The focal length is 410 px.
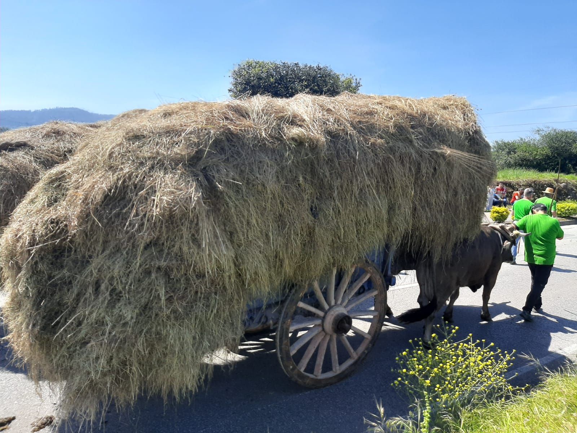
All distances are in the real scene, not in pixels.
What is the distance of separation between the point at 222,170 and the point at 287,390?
214 cm

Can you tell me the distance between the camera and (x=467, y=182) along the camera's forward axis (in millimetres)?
4246

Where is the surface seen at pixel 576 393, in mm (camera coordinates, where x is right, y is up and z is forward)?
(2188, -1345, 3123)

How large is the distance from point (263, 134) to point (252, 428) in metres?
2.28

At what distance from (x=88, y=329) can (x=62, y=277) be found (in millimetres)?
410

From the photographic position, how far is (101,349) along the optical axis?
248 cm

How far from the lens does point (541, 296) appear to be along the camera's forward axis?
6.77 m

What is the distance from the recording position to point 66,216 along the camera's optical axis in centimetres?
268

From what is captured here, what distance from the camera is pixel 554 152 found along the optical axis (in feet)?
103

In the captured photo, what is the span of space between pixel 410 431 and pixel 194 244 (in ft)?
6.35

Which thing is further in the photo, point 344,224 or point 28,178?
point 28,178

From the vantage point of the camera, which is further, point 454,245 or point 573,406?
point 454,245

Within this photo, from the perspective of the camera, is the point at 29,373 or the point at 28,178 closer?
the point at 29,373

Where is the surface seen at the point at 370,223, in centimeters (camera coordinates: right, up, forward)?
(70, -6, 351)

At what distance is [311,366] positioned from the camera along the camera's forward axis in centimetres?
410

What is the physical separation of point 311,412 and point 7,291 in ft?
8.07

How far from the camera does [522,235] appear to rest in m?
5.79

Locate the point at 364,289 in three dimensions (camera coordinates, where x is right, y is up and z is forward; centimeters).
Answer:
(78, -75, 422)

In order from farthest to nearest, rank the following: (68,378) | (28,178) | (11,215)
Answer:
(28,178), (11,215), (68,378)

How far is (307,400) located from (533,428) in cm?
171

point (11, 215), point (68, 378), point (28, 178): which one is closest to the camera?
point (68, 378)

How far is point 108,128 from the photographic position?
3611mm

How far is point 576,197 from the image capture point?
22.2 meters
